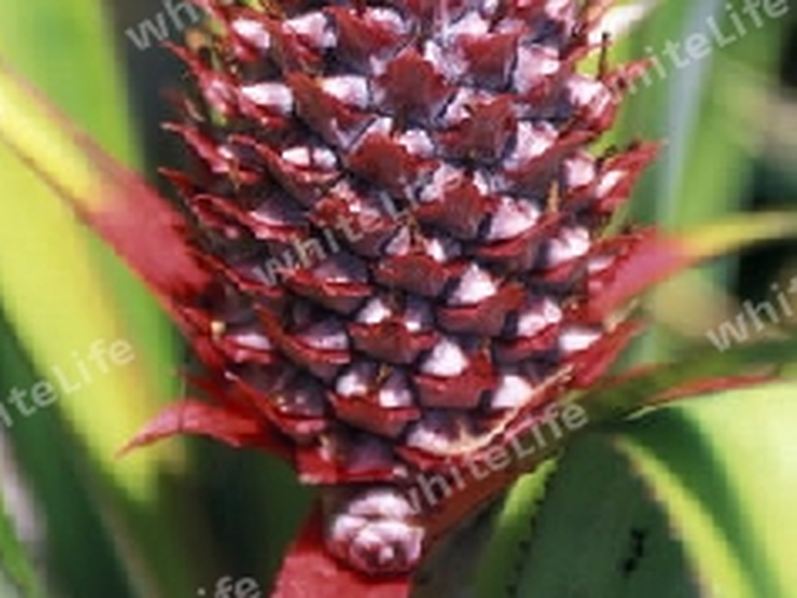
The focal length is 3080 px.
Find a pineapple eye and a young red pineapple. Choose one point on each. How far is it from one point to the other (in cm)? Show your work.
Pineapple eye: pixel (374, 532), depth ≈ 46.9 cm
Young red pineapple: pixel (405, 146), depth ≈ 45.8 cm
Gap across the image ≈ 5.9 cm
Depth gap = 46.9 - 45.8 = 1.1 cm
Total distance = sqrt(gap across the image^2 + depth gap^2) = sqrt(5.9^2 + 1.1^2) = 6.0 cm
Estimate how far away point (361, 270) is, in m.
0.47
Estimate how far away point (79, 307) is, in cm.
53.0
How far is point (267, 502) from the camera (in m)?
0.56
